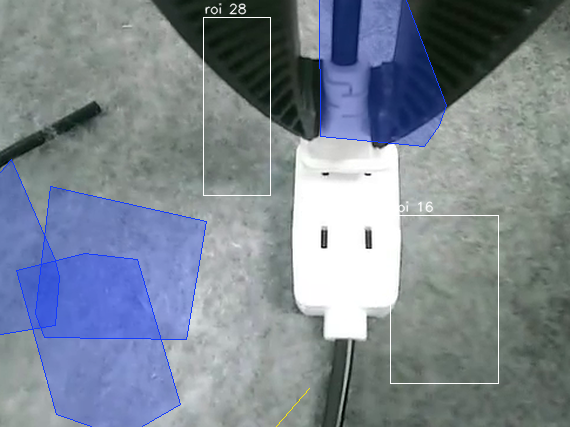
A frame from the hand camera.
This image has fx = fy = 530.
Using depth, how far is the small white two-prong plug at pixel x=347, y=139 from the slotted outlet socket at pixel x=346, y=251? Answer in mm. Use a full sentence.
The small white two-prong plug at pixel x=347, y=139 and the slotted outlet socket at pixel x=346, y=251 are 29 millimetres apart.

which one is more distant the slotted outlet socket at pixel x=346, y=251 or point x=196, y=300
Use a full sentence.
Seen from the camera, of the slotted outlet socket at pixel x=346, y=251 and point x=196, y=300 the further one is point x=196, y=300.

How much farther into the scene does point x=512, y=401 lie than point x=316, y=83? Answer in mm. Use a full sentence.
In this image, point x=512, y=401 is behind point x=316, y=83 by roughly 22 millimetres.

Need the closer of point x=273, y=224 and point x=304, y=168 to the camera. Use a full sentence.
The nearer to the camera, of point x=273, y=224 and point x=304, y=168, is point x=304, y=168.

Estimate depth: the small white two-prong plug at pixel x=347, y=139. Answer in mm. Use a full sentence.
The distance between the camera and the small white two-prong plug at pixel x=347, y=139 comes out to 131 millimetres.

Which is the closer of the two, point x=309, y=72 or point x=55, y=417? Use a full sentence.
Between point x=309, y=72 and point x=55, y=417, the one more in the foreground is point x=309, y=72.

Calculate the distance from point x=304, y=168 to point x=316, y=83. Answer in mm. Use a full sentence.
Point x=316, y=83 lies at a distance from point x=304, y=168 of about 27 millimetres.

